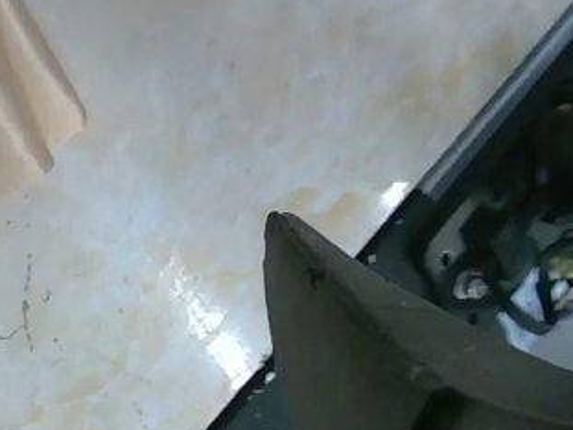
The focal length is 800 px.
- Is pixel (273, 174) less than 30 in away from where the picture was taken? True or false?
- true
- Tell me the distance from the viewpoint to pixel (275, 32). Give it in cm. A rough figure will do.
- 28 cm
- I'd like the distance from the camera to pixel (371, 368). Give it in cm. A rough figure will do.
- 10 cm
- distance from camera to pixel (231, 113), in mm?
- 276 mm
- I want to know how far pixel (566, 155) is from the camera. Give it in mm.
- 383 mm
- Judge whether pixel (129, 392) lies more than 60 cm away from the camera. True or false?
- false
